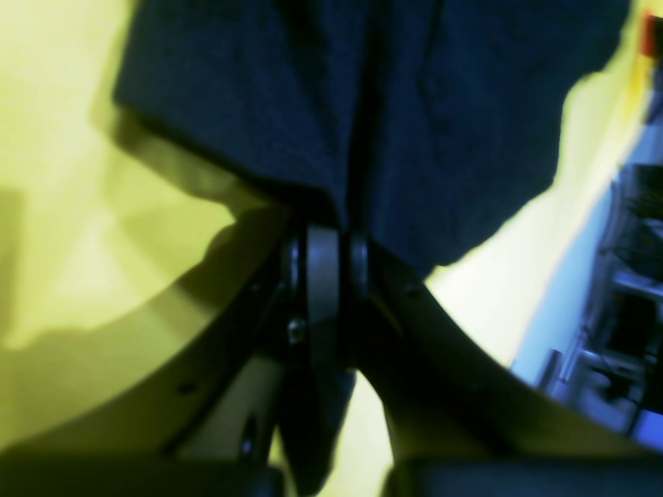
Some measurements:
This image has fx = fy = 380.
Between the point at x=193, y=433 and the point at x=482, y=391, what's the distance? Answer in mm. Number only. 42
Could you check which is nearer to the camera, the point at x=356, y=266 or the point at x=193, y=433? point at x=193, y=433
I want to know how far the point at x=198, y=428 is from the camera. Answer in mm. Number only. 50
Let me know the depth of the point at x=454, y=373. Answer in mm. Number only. 60
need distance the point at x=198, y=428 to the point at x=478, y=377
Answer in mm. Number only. 42
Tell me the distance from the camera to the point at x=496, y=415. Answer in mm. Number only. 52
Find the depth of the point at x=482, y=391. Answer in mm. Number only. 57
